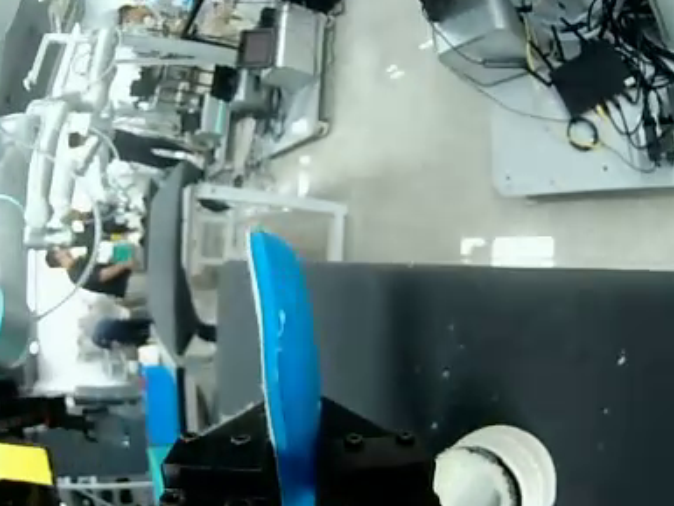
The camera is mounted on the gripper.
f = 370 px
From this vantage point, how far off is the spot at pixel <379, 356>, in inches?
12.0in

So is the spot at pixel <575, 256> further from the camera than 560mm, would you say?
yes

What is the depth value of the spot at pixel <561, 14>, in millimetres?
570mm

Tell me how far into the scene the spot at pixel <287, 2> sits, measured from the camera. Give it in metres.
1.666m

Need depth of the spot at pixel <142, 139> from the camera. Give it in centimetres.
322.3cm

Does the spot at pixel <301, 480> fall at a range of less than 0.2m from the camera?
yes

